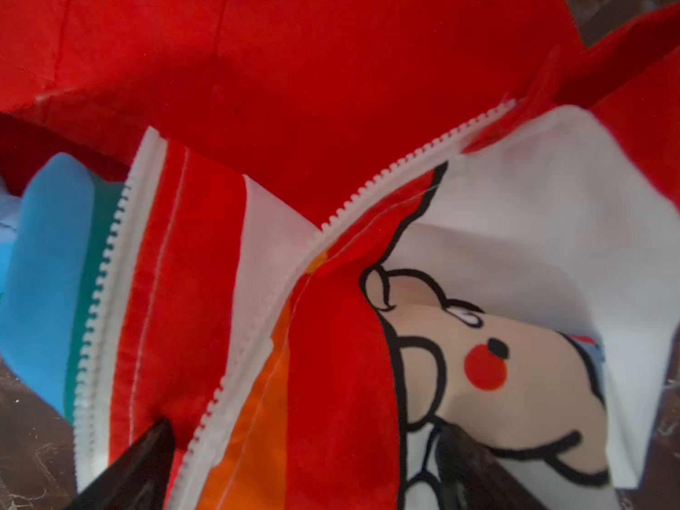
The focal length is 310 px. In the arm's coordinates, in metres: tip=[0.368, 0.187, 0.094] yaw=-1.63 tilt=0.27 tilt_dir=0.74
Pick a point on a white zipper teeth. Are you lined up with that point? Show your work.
White zipper teeth: pixel (207, 446)
Spot straight below the gripper: (324, 324)
Gap right in the image ≈ -0.022 m
Gap up in the image ≈ 0.007 m, after correcting for the viewing angle (in raw pixels, the point is below the landing spot)
Image right, in the arm's axes = (cos(yaw), sin(yaw)) = (cos(-1.63), sin(-1.63)) = (-0.059, -0.998)
Image up, in the arm's axes = (-sin(yaw), cos(yaw)) = (0.998, -0.059)
Move = gap right * image right + gap up * image up = -0.022 * (-0.059, -0.998) + 0.007 * (0.998, -0.059) = (0.008, 0.022) m
Goal = tip + move = (0.368, 0.187) + (0.008, 0.022) = (0.376, 0.209) m
Distance to move = sqrt(0.008^2 + 0.022^2) = 0.023 m
Lined up (within 0.02 m)? 0.023 >= 0.02, so no
